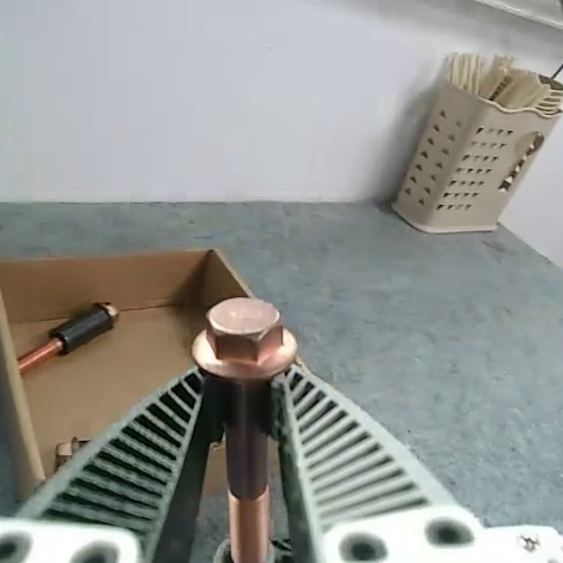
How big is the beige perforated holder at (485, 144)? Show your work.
Actual size ≈ 15.6 cm
Edges: (447, 231), (498, 106)
Size in pixels = √((498 − 447)² + (231 − 106)²) = 135 px
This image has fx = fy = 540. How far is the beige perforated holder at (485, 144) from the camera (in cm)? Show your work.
Distance from the camera = focal length × actual size / size in pixels = 540 × 15.6 / 135 = 62.4 cm
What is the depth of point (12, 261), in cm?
31.4
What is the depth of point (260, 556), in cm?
13.4
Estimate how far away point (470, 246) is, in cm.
65.5
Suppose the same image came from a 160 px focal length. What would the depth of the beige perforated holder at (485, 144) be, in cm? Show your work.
Distance from the camera = focal length × actual size / size in pixels = 160 × 15.6 / 135 = 18.5 cm
